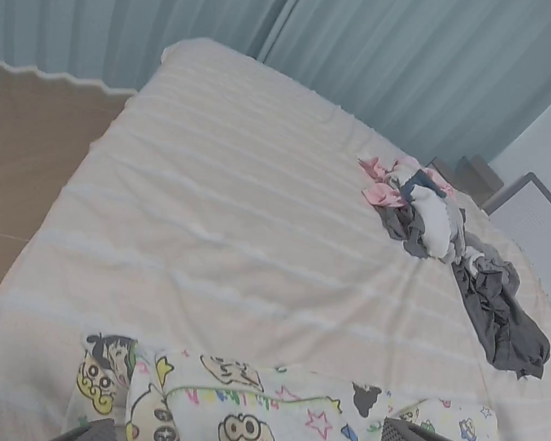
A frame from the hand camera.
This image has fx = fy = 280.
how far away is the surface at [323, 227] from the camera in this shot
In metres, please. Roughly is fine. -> About 0.47 m from the camera.
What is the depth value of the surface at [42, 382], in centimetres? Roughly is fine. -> Roughly 14 cm from the viewpoint.
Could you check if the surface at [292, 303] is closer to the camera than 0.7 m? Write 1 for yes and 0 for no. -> 1
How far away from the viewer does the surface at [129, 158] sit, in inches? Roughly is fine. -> Close to 14 in.
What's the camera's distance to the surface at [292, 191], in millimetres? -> The surface at [292, 191] sits about 505 mm away.
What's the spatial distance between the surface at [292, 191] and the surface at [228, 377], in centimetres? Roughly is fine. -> About 37 cm apart.
